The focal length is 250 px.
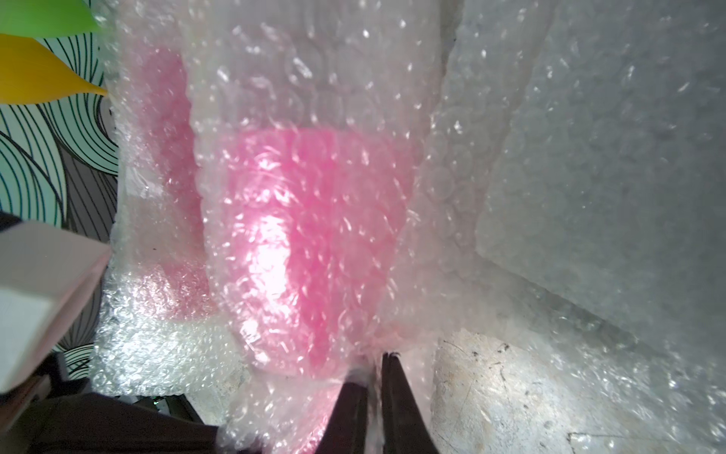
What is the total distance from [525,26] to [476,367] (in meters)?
0.143

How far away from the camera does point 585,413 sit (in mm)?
106

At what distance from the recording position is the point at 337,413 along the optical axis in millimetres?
67

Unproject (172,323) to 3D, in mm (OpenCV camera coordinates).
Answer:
(-137, 65, 180)

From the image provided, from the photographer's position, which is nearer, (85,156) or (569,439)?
(569,439)

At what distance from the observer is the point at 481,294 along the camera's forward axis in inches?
4.89

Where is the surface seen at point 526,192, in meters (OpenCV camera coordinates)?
(0.068, -0.013, 0.108)

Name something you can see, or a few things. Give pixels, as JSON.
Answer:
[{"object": "yellow goblet", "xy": [35, 70]}, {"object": "bubble wrap", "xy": [314, 235]}]

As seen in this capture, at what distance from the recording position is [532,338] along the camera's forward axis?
11.4cm

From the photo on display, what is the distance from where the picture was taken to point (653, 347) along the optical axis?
0.093 m

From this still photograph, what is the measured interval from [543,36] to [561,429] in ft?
0.501

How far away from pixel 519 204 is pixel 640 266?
0.044m

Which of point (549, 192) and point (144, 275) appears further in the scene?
point (144, 275)

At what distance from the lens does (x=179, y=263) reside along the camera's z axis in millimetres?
170

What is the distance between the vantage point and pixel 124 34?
0.401ft

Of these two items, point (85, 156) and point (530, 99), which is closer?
point (530, 99)

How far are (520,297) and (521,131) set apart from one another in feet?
0.223

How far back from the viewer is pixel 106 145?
18.15 inches
